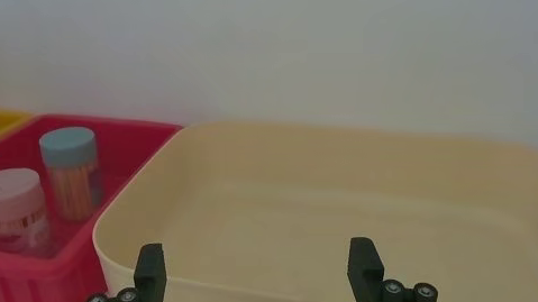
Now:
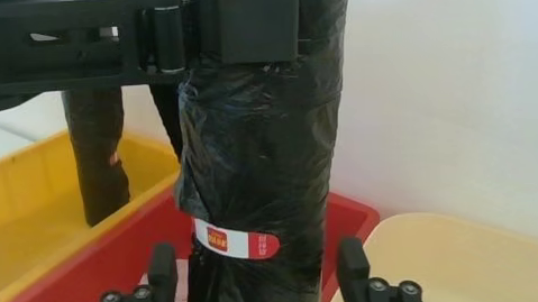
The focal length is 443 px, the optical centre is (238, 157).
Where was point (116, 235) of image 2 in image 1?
out of view
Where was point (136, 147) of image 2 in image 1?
out of view
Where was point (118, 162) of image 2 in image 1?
out of view
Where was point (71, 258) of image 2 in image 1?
out of view
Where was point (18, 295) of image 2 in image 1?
out of view
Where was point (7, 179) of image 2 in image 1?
out of view
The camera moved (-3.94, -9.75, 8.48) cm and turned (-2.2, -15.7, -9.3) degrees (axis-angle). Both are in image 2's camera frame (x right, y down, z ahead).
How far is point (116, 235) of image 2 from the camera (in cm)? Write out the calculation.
Same point in image 1: out of view, so can't triangulate
Depth by eye ≈ 35.2 cm
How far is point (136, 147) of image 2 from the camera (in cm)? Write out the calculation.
Same point in image 1: out of view, so can't triangulate
Depth by eye ≈ 51.7 cm
